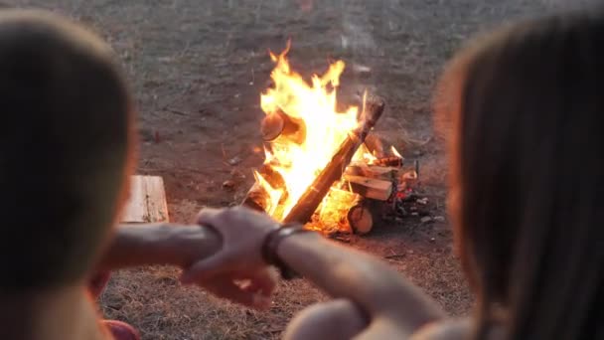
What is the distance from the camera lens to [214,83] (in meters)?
7.42

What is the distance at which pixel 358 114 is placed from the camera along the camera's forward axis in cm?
541

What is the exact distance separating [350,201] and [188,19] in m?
5.86

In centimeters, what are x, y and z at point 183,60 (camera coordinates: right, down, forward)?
(-132, -122, 818)

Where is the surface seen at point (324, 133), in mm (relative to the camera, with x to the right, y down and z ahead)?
(147, -239, 4848)

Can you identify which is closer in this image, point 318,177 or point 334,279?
point 334,279

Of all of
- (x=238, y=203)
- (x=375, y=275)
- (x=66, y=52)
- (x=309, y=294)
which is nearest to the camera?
(x=66, y=52)

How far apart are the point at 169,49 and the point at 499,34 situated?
7573 mm

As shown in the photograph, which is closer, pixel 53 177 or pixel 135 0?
pixel 53 177

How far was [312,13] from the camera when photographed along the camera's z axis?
10.1 m

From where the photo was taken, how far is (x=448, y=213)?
4.95 metres

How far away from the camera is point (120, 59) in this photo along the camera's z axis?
316 inches

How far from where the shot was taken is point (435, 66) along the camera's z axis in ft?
27.2

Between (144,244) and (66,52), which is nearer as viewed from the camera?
(66,52)

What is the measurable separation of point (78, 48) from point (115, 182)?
23cm

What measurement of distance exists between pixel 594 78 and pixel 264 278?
4.24ft

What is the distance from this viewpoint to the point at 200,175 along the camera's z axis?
18.0ft

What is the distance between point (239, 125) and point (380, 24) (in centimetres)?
411

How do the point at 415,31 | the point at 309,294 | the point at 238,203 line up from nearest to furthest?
the point at 309,294 → the point at 238,203 → the point at 415,31

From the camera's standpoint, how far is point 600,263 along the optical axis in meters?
1.26

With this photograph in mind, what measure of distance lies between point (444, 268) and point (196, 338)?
1543 millimetres

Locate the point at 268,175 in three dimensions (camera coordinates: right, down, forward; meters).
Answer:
(-0.21, 0.03, 4.69)

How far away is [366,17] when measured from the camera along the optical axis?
10.2 meters
